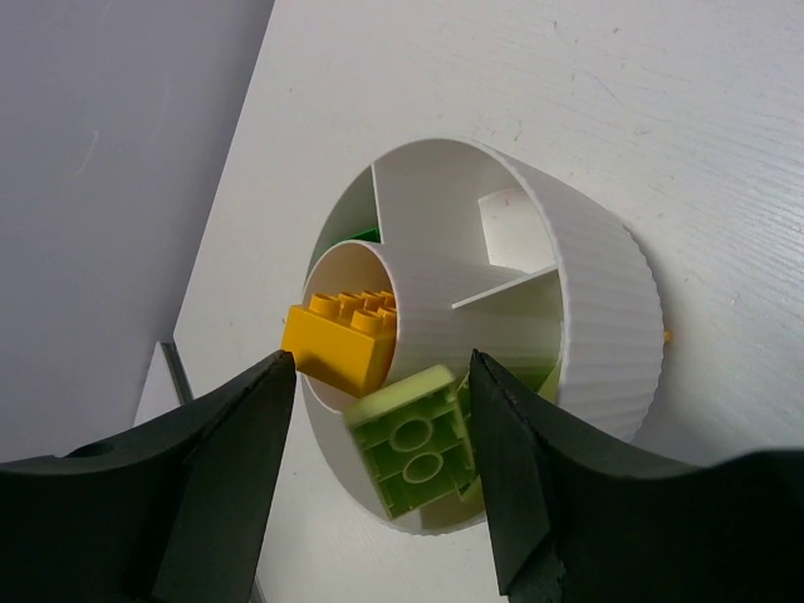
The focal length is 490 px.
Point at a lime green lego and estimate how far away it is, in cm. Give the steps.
Pixel: (408, 430)
Opposite edges: (366, 464), (463, 420)
Apparent span = √((463 - 366)² + (464 - 420)²) = 107 px
Actual span ≈ 3.1 cm
Distance = focal length × actual span / apparent span = 490 × 3.1 / 107 = 14.2 cm
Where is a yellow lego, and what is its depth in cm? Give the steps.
Pixel: (342, 338)
Opposite edges: (282, 344), (395, 344)
Apparent span = 395 - 282 = 113 px
Actual span ≈ 3.6 cm
Distance = focal length × actual span / apparent span = 490 × 3.6 / 113 = 15.6 cm
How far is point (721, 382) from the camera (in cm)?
18.8
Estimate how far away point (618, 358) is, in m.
0.154
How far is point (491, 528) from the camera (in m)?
0.117
